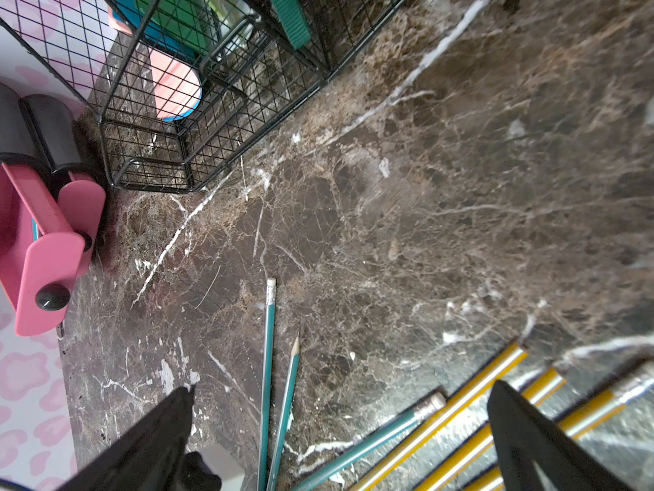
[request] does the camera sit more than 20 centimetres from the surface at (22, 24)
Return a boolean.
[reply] True
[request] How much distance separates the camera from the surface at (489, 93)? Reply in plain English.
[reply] 14.1 centimetres from the camera.
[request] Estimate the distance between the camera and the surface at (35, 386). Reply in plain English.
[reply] 59.2 centimetres or so.
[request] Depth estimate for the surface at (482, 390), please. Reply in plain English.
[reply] Roughly 14.8 centimetres from the viewpoint.
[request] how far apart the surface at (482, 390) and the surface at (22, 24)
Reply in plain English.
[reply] About 64.3 centimetres, straight-line.
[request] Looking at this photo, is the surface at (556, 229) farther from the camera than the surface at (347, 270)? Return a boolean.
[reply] False
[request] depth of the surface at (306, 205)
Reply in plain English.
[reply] Its depth is about 20.9 centimetres.
